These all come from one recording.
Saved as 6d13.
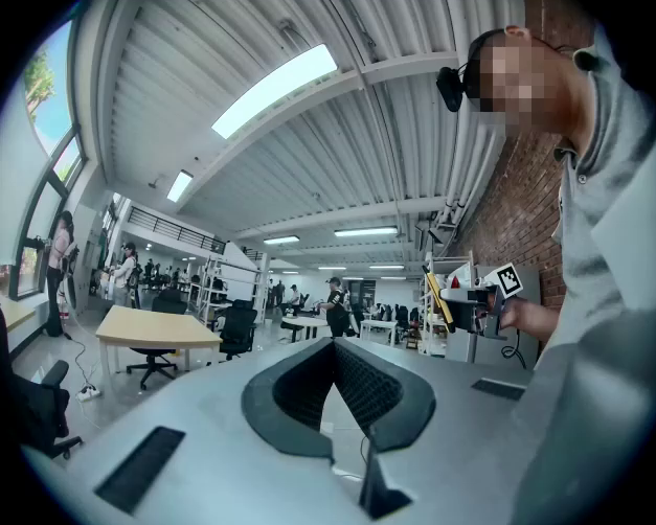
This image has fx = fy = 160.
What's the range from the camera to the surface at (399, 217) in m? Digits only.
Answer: 2.56
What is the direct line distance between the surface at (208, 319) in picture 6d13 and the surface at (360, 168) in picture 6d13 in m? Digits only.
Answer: 4.87
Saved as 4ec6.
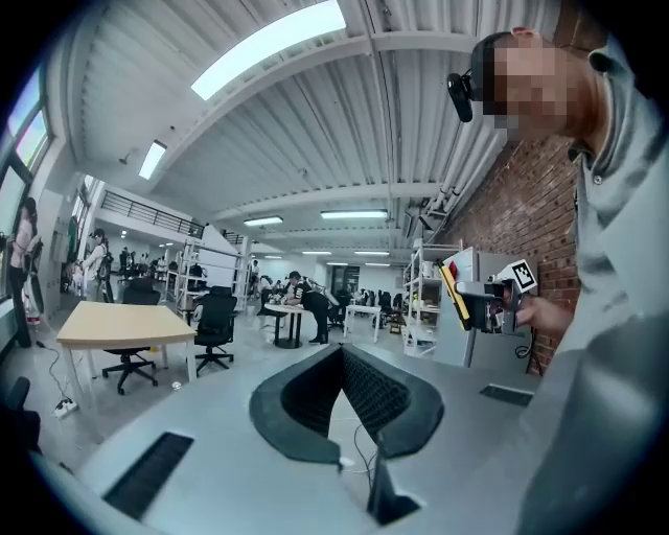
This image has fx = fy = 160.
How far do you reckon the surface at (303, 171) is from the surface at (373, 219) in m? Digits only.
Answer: 2.18
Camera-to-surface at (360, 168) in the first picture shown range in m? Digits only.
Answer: 1.92
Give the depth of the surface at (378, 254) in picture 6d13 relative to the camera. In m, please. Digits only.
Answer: 5.24
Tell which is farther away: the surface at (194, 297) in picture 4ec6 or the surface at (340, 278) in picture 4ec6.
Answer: surface at (340, 278) in picture 4ec6
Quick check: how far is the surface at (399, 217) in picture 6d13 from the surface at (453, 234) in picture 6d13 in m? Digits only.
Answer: 1.13
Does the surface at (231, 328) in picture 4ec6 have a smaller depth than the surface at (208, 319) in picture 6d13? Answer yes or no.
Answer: yes
